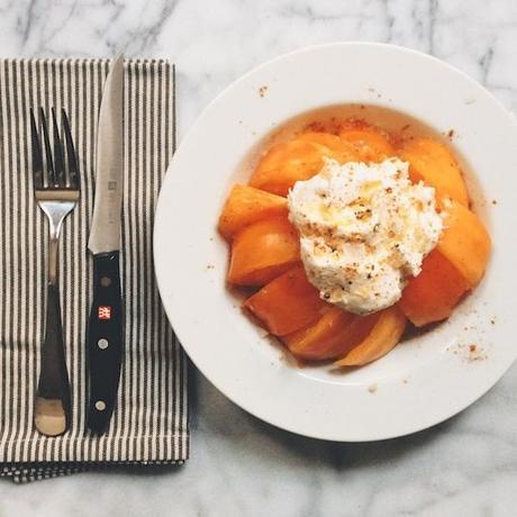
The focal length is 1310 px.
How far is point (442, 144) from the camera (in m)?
0.749
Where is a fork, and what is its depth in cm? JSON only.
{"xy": [55, 209], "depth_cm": 78.1}
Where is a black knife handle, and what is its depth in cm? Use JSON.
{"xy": [105, 342], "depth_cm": 77.7}
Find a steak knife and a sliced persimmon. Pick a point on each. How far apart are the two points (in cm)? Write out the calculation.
Steak knife: pixel (107, 257), depth ≈ 77.6 cm
Sliced persimmon: pixel (293, 163), depth ≈ 74.0 cm
Gap across the image ≈ 12.2 cm
Depth gap = 77.6 - 74.0 = 3.6 cm
Distance = √(gap across the image² + depth gap²) = √(12.2² + 3.6²) = 12.7 cm
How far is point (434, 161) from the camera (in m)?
0.744
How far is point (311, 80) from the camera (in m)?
0.742
